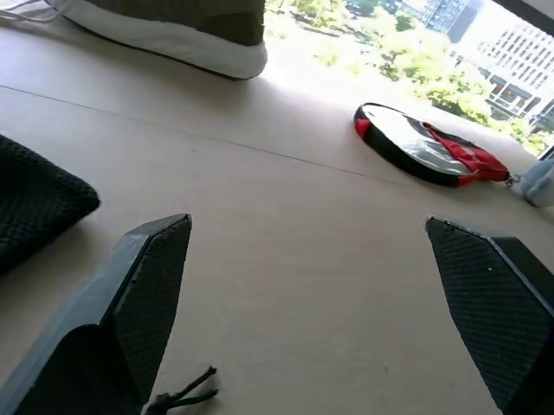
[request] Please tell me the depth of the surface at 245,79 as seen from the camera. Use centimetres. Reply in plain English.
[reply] Looks like 42.3 cm.
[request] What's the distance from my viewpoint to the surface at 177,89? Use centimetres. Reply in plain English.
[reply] Maybe 32.7 cm.
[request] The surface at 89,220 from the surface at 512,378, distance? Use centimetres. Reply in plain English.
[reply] Just about 17.4 cm.
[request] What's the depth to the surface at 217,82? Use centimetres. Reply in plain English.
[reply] It's roughly 38.3 cm from the lens.
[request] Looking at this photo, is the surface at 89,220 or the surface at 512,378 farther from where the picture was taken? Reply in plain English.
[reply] The surface at 89,220 lies farther out.
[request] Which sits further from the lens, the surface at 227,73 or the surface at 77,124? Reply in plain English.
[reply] That would be the surface at 227,73.
